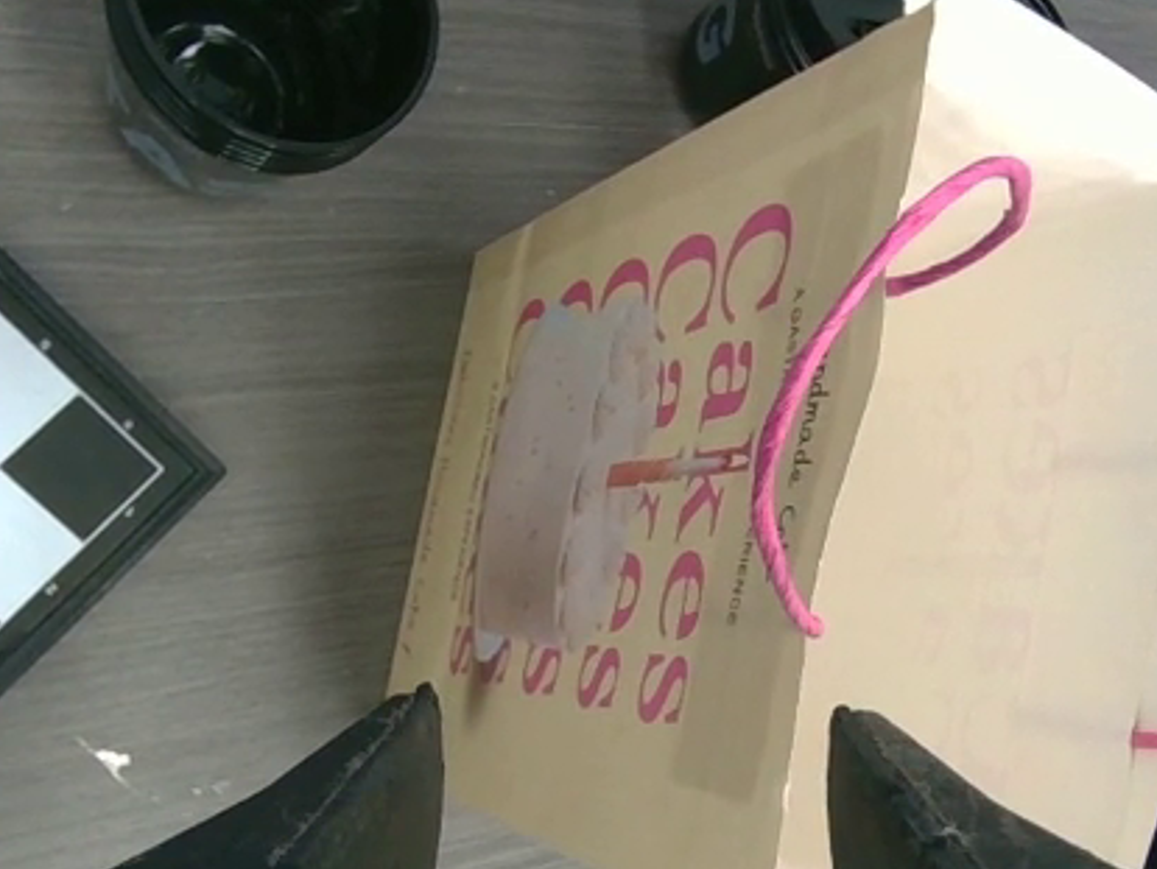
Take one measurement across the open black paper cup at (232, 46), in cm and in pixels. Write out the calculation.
Physical size ≈ 9.1 cm
Endpoints: (110, 46), (437, 46)
Size in the image = 437 − 110 = 327 px
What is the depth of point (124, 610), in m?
0.424
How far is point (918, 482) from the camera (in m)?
0.261
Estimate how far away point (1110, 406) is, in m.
0.299
